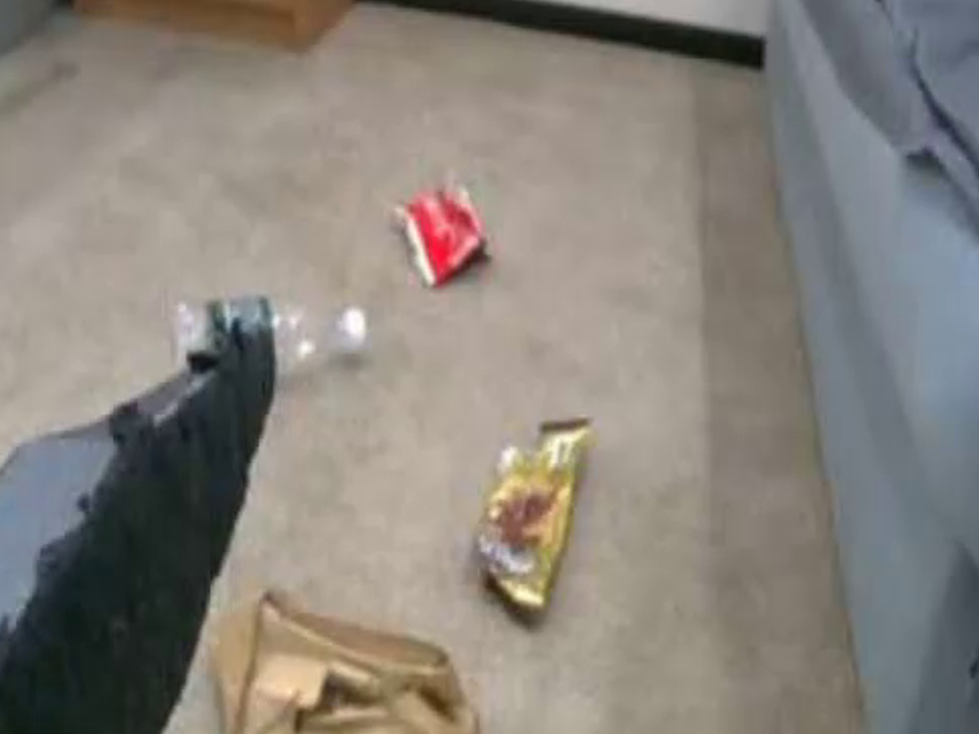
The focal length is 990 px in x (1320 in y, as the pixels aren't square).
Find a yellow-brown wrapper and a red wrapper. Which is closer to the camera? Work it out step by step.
Yellow-brown wrapper: at (532, 512), depth ~ 84.4 cm
Red wrapper: at (443, 231), depth ~ 119.4 cm
Comparison: 84.4 < 119.4
Answer: yellow-brown wrapper
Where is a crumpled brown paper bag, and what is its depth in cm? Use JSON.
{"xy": [334, 688], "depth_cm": 64.5}
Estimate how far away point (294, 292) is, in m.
1.095
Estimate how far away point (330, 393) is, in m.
0.960
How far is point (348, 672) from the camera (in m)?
0.641
